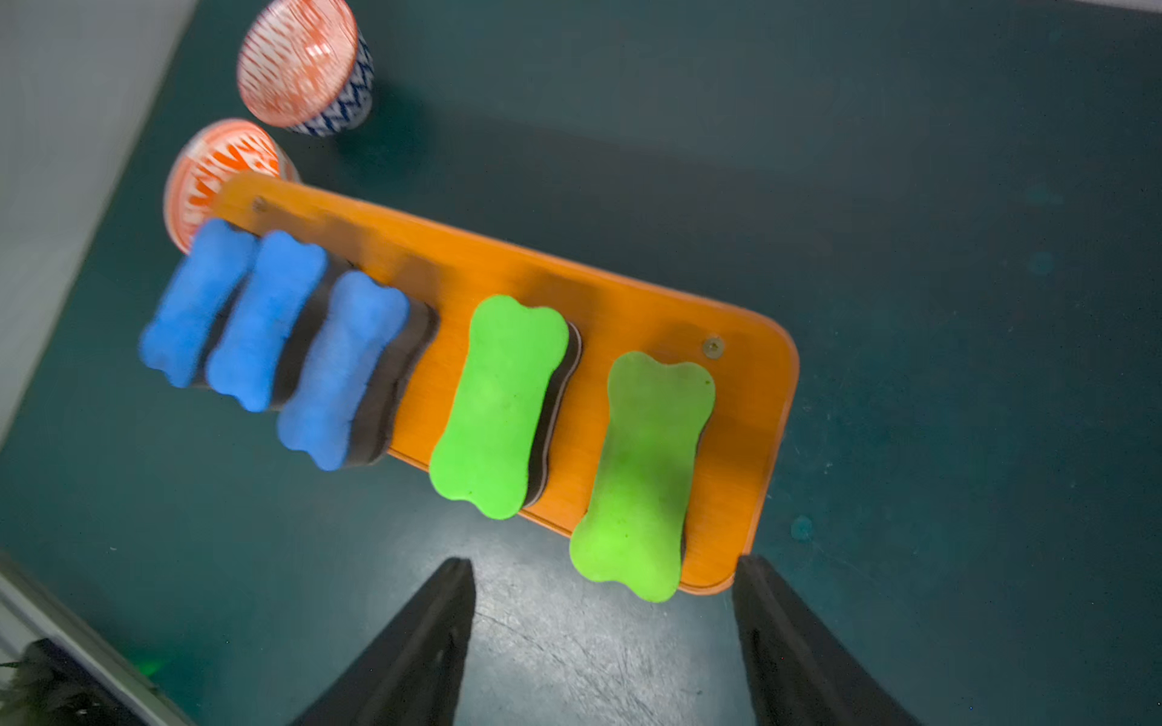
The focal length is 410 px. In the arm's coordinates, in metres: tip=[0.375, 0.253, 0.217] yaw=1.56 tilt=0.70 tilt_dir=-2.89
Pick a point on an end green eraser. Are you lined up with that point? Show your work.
End green eraser: at (641, 478)
Where the gripper would land, going straight down: (629, 552)
Offset right in the image ≈ 0.005 m
Offset up in the image ≈ 0.021 m
Image right, in the arm's axes = (cos(yaw), sin(yaw)) = (cos(1.56), sin(1.56)) = (0.011, 1.000)
Image up, in the arm's axes = (-sin(yaw), cos(yaw)) = (-1.000, 0.011)
Move = offset right · image right + offset up · image up = 0.005 · (0.011, 1.000) + 0.021 · (-1.000, 0.011) = (-0.021, 0.005) m
New position = tip + move = (0.375, 0.253) + (-0.021, 0.005) = (0.354, 0.258) m
Distance to move = √((-0.021)² + 0.005²) = 0.022 m
Lined up (within 0.02 m)? 0.022 ≥ 0.02, so no
